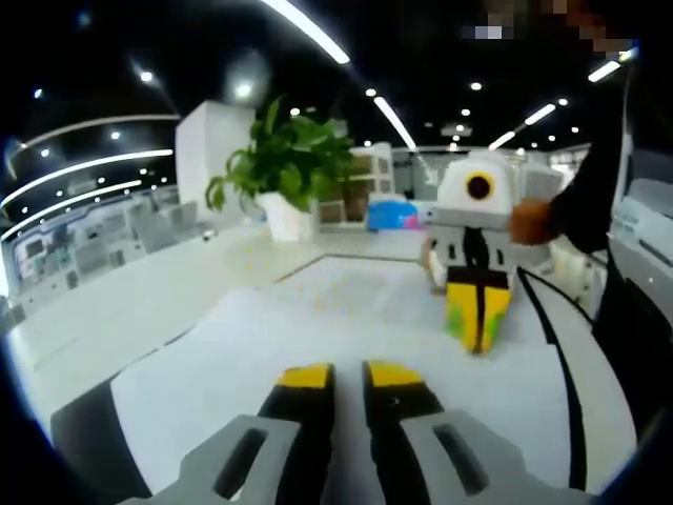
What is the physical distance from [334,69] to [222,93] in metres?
1.733

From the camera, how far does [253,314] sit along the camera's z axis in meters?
0.208

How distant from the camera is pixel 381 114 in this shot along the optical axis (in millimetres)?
3818

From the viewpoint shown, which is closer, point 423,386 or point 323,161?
point 423,386

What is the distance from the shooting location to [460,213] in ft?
0.627

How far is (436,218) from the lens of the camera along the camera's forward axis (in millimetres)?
212

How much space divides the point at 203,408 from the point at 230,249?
0.501 meters

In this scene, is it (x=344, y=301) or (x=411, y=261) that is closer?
(x=344, y=301)

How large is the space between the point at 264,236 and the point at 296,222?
194mm

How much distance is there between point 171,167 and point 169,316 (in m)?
5.516

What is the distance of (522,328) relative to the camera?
0.135 meters

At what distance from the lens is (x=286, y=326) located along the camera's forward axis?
18.4 cm

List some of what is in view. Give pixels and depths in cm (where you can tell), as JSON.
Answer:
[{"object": "black mat", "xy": [84, 422]}, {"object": "potted green plant", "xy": [290, 157], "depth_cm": 42.5}, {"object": "white table", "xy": [125, 305]}]

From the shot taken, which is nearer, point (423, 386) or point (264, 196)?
point (423, 386)

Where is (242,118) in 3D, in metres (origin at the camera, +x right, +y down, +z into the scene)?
(-1.673, -2.266, 2.831)

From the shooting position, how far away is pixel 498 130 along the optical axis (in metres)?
3.527

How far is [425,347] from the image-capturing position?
14.2 centimetres

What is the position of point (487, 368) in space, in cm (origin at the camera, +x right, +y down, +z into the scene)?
(9.0, 7.0, 10.8)
